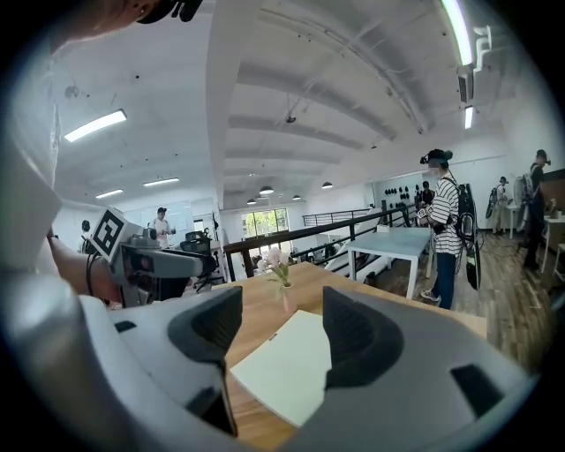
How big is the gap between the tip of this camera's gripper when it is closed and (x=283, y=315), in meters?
0.547

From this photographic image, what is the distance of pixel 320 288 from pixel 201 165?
19.032 feet

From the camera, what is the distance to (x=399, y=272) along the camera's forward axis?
1723mm

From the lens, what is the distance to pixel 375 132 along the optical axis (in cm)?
372.9

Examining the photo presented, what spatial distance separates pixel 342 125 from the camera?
136.38 inches

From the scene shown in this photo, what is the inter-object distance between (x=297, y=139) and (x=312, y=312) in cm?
493.7

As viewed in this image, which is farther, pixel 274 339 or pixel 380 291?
pixel 380 291

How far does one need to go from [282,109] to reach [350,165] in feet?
15.199

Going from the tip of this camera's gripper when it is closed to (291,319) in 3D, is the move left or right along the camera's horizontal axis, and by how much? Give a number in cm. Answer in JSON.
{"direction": "right", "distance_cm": 4.1}

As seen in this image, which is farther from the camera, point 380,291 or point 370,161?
point 370,161

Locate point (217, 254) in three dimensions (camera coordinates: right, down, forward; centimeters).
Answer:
(-129.4, 63.3, 246.1)

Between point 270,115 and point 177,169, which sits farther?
point 177,169

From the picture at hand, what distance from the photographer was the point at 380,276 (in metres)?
1.778

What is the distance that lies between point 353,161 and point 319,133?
282.2 centimetres

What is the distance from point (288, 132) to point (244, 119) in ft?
4.361

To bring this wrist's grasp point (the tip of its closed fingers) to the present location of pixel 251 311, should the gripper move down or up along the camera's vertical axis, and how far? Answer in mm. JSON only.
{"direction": "down", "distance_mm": 378}

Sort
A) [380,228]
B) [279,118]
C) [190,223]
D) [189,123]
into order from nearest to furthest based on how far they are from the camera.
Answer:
1. [380,228]
2. [189,123]
3. [279,118]
4. [190,223]

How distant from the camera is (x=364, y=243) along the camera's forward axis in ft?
4.691

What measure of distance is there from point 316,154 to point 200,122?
478.3cm

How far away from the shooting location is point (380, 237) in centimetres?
146.9

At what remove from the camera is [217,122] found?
3.333 ft

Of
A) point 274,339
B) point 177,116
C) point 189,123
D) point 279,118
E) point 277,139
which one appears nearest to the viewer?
point 274,339

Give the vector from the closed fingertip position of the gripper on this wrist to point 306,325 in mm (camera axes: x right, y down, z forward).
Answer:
(89, 292, 273)

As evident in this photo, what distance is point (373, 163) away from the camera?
4.937 m

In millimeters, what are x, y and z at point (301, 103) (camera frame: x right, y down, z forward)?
(438, -2758, 2443)

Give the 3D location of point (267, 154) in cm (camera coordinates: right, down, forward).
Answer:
(-55.9, -261.7, 476.1)

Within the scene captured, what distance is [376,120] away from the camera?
2.959 m
